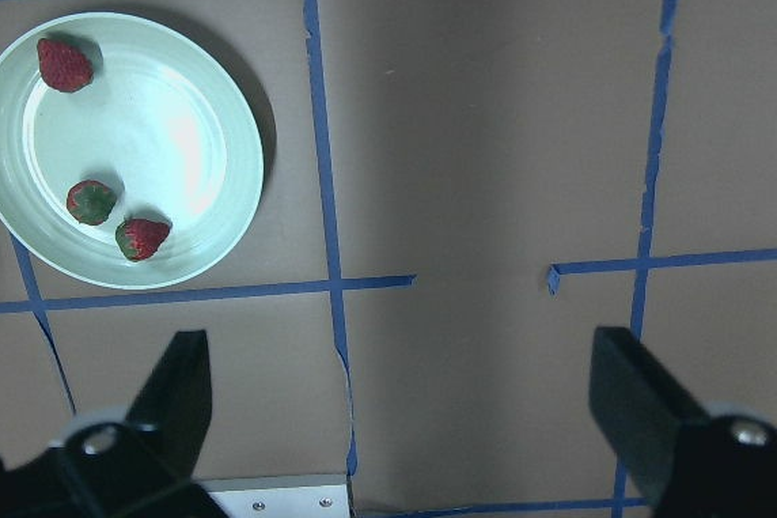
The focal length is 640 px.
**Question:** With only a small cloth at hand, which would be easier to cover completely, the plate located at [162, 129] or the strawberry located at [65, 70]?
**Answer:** The strawberry

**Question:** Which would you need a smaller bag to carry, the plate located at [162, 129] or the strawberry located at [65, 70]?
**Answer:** The strawberry

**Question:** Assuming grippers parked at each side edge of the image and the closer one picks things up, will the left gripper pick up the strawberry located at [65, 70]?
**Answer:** Yes

